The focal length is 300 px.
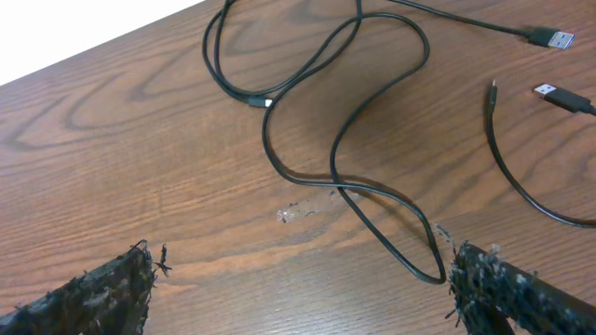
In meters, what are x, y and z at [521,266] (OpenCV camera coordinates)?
(0.184, 0.082, 0.244)

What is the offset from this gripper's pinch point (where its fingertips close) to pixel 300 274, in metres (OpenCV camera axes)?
(0.005, 0.067, 0.187)

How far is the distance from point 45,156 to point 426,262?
0.47 meters

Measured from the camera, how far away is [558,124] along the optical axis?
0.27 m

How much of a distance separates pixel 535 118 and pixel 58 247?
51.9 cm

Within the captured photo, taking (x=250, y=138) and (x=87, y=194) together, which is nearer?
(x=250, y=138)

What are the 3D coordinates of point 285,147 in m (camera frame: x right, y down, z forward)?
(-0.010, -0.020, 0.319)

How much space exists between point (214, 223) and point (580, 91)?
36.6 cm

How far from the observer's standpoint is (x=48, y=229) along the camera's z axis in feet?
1.18

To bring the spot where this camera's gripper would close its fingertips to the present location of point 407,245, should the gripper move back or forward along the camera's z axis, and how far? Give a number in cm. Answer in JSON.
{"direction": "forward", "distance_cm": 17.3}

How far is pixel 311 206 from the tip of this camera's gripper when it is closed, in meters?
0.20

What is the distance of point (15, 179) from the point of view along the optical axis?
1.286 ft

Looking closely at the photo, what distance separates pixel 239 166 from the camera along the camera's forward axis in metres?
0.33

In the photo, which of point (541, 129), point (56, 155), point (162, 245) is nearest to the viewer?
point (541, 129)

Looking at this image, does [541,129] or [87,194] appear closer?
[541,129]

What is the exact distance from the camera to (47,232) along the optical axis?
35.9 centimetres

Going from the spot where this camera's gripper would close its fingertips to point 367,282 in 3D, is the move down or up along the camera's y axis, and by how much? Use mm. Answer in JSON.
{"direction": "down", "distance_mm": 68}

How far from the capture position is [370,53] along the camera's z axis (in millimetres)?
326

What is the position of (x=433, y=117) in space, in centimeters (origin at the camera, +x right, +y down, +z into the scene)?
(13.4, -4.7, 29.2)

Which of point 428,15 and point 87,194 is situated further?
point 87,194

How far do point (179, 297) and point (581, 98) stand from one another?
406 millimetres

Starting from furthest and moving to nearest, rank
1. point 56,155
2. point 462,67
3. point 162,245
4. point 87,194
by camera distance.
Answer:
point 56,155 → point 87,194 → point 162,245 → point 462,67

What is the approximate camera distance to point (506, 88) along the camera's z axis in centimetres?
28.4

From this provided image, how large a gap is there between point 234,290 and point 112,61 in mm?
346

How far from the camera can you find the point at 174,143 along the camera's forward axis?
1.154ft

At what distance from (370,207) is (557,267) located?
152 millimetres

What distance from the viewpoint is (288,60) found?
0.35 metres
